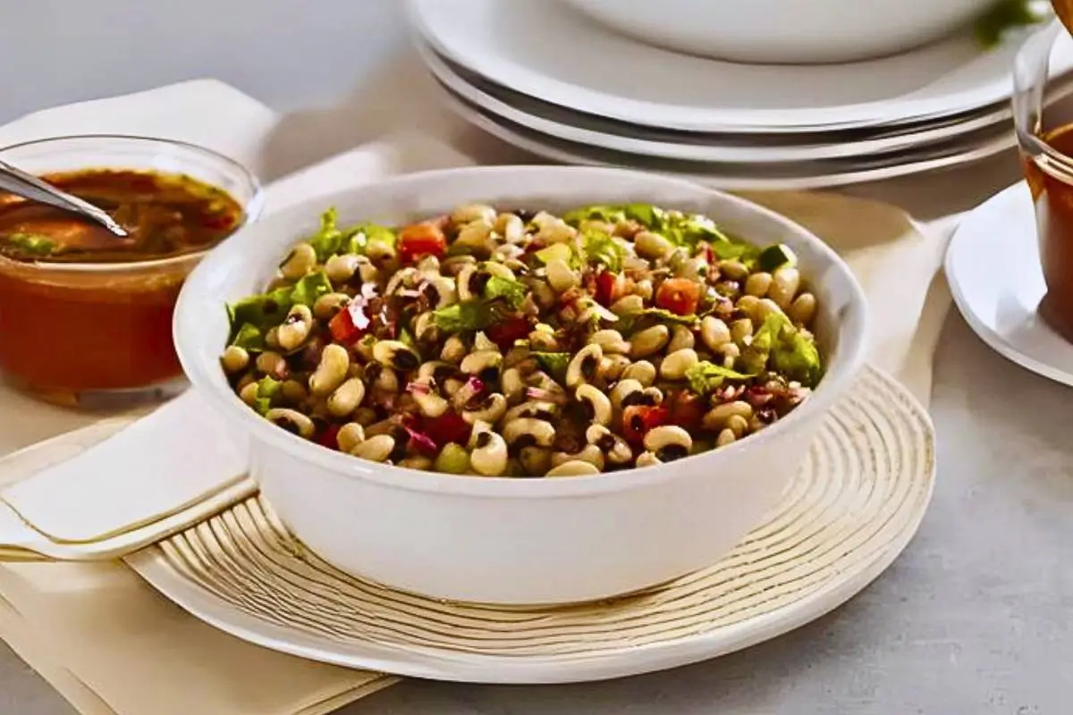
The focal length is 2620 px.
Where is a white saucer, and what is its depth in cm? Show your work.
Position in the image: (584, 638)
Opposite edges: (172, 600), (918, 522)
Span in the image = sqrt((918 - 172)**2 + (600 - 522)**2) = 750 px
Actual span ~ 21.8 cm
Depth = focal length * actual span / span in the image = 2620 * 21.8 / 750 = 76.2 cm
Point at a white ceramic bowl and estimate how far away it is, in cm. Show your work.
Position in the image: (508, 509)
Opposite edges: (191, 381), (808, 434)
Span in the image = sqrt((808 - 191)**2 + (434 - 381)**2) = 619 px
Actual span ~ 17.6 cm
Depth = focal length * actual span / span in the image = 2620 * 17.6 / 619 = 74.5 cm
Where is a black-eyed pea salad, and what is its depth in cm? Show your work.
Position in the image: (525, 341)
Opposite edges: (224, 349), (812, 337)
Span in the image = sqrt((812 - 224)**2 + (349 - 337)**2) = 588 px
Actual span ~ 17.9 cm
Depth = focal length * actual span / span in the image = 2620 * 17.9 / 588 = 79.8 cm
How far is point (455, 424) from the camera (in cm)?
76.6
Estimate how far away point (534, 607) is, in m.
0.758
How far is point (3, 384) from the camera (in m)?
0.891
